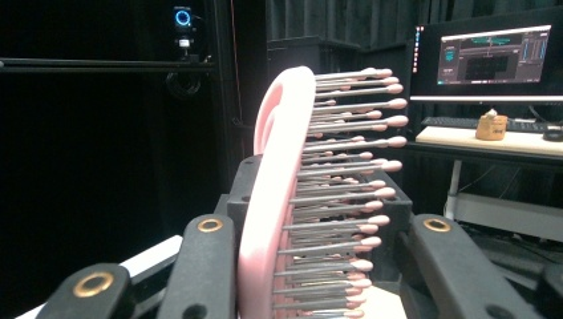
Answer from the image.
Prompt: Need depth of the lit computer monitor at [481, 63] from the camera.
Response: Approximately 125.0cm

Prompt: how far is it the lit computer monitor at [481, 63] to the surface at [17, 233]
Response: Approximately 185.7cm

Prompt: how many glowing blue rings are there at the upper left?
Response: one

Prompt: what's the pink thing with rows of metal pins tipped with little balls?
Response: a hairbrush

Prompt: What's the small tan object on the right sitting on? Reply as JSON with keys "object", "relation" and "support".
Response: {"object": "small tan object", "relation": "on", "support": "desk"}

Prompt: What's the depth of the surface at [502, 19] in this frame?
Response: Approximately 118.2cm

